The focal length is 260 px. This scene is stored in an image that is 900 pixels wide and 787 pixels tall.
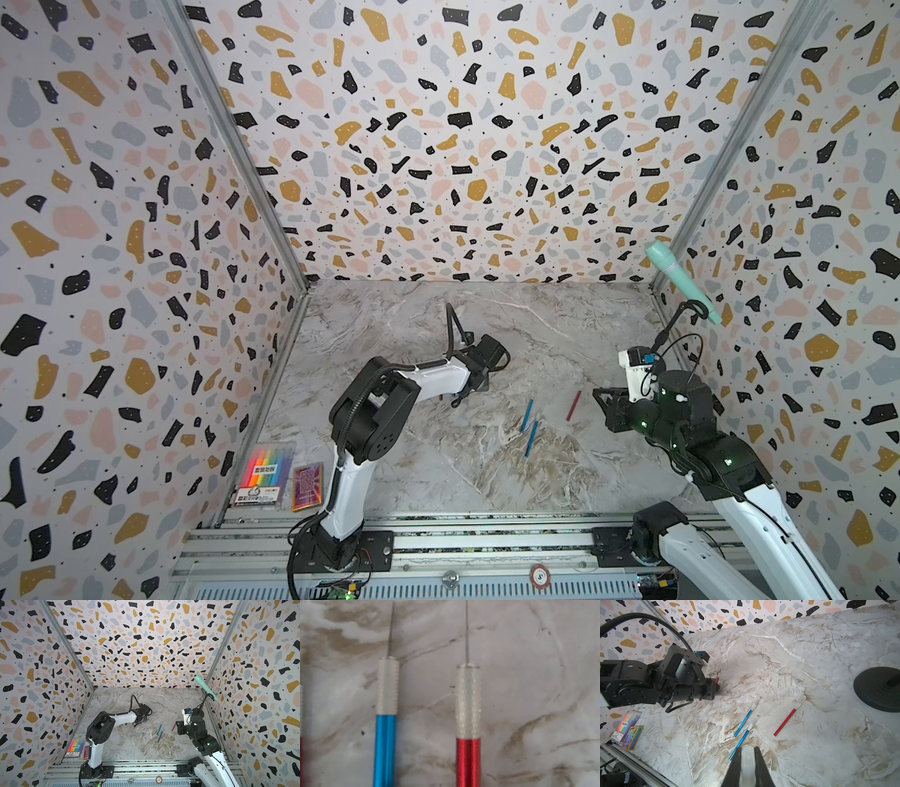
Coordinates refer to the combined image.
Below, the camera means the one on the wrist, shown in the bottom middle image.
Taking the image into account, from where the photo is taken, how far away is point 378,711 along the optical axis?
0.101 metres

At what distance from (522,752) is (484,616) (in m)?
0.052

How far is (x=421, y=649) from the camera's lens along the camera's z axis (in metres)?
0.104

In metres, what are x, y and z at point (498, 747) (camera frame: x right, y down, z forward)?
(0.019, 0.020, 0.099)

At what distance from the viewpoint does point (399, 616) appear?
0.106m

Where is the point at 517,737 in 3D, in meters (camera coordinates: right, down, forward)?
(0.026, 0.016, 0.099)

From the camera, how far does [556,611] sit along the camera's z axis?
99 mm

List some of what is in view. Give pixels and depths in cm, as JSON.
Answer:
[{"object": "red knife", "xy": [468, 769], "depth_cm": 9.3}]

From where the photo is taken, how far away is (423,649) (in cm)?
10.4

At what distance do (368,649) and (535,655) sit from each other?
6.7 cm

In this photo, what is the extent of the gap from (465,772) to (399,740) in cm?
2.9

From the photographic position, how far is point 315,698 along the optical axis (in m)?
0.108

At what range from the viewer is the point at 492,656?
3.98 inches

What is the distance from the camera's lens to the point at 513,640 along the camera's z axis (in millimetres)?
101
